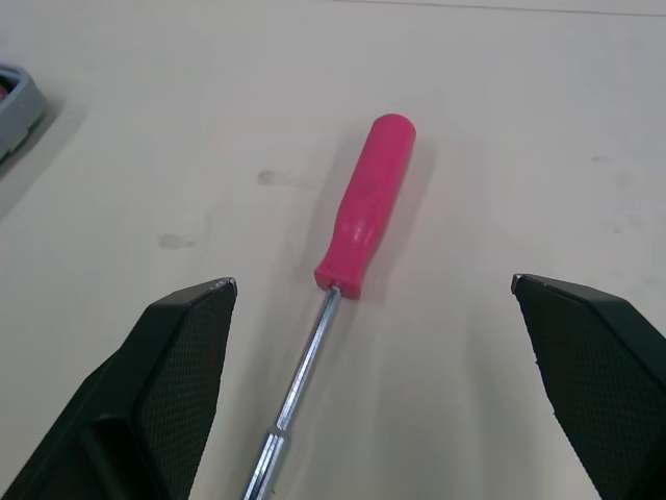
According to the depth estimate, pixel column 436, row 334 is 15 cm from the camera.
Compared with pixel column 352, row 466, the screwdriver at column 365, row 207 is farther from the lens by 4 cm.
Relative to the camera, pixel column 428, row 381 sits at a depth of 14 cm.
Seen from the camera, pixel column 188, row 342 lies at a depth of 7 cm.
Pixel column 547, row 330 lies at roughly 9 cm from the camera.
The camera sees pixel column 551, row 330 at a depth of 9 cm.
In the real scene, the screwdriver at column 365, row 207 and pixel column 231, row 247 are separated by 6 cm, point to point.
